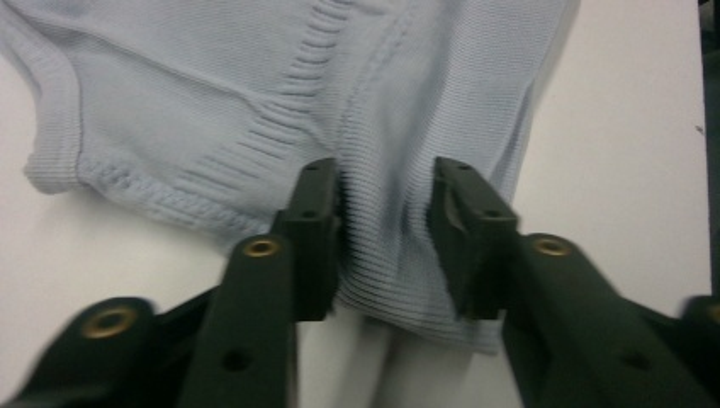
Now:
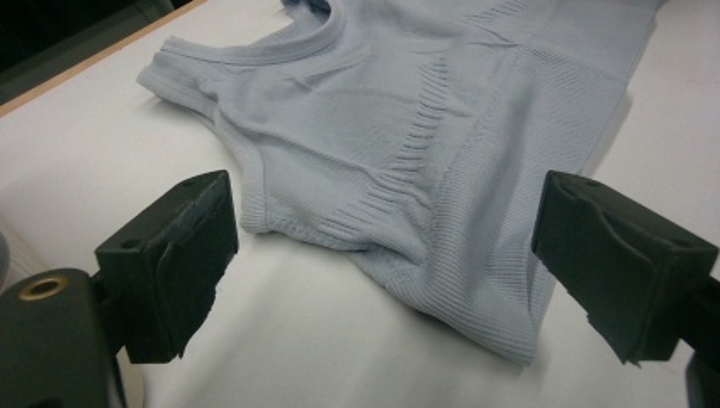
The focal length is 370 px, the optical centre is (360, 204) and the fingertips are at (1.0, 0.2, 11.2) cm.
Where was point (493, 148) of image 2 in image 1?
[415, 61]
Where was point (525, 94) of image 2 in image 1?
out of view
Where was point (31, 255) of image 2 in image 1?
out of view
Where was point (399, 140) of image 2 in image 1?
[290, 49]
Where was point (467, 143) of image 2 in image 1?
[381, 53]
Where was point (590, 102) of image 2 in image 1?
out of view
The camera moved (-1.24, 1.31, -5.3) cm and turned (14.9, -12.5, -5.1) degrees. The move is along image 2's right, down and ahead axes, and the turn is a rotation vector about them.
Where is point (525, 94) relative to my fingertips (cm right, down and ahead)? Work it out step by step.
In image 1: out of view, so can't triangulate
Depth by eye ≈ 20.5 cm
Right of the camera = (x - centre x) * depth / focal length = (525 - 360) * 20.5 / 370 = 9.1 cm
Down from the camera = (y - centre y) * depth / focal length = (94 - 204) * 20.5 / 370 = -6.1 cm
Offset = (right, down, depth) - fingertips = (9.1, -6.1, 20.5) - (1.0, 0.2, 11.2) = (8.1, -6.3, 9.3) cm
Is that point where the fingertips would close? no
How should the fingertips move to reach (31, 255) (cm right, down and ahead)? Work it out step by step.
In image 1: out of view, so can't triangulate
Depth by eye ≈ 19.8 cm
Right of the camera ≈ -17.8 cm
Down from the camera ≈ 2.8 cm
Offset = (right, down, depth) - fingertips = (-17.8, 2.8, 19.8) - (1.0, 0.2, 11.2) = (-18.8, 2.6, 8.6) cm
Is that point where the fingertips would close? no
